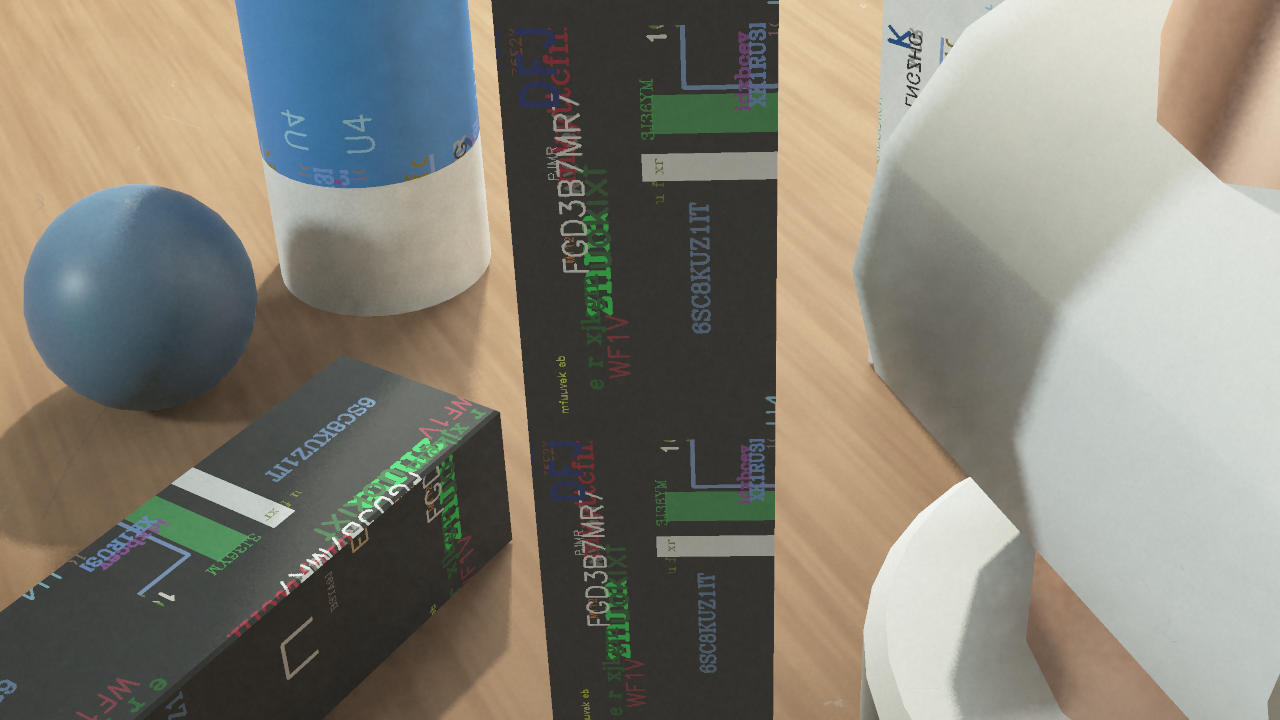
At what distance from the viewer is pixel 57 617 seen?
1.153ft

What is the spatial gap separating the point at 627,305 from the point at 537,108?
0.034 metres

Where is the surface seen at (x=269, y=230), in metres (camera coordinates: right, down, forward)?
(-0.110, -0.038, 0.546)

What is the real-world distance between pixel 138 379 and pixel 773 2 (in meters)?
0.250

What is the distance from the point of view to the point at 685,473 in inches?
11.30

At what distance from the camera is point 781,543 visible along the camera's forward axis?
16.54 inches

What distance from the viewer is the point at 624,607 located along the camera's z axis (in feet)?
0.995

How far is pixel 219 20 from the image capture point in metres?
0.674

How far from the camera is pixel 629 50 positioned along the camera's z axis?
0.810 feet

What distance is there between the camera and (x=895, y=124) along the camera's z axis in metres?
0.435

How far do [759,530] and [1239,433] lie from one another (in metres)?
0.079

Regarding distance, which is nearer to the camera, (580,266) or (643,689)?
(580,266)

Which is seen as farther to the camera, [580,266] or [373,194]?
[373,194]

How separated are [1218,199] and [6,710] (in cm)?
22.5

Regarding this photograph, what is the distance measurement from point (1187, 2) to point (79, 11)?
0.505m

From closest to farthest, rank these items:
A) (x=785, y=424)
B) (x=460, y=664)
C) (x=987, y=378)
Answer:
(x=987, y=378) < (x=460, y=664) < (x=785, y=424)

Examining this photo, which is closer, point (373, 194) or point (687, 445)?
point (687, 445)

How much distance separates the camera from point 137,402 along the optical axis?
17.79 inches

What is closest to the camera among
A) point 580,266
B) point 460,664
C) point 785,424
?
point 580,266

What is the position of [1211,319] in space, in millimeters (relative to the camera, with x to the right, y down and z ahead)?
(79, -6, 256)

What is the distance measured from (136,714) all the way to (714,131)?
15.7cm

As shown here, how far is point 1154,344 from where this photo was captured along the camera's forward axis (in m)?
0.262

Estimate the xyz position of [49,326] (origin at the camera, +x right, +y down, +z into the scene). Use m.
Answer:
(-0.141, -0.008, 0.441)
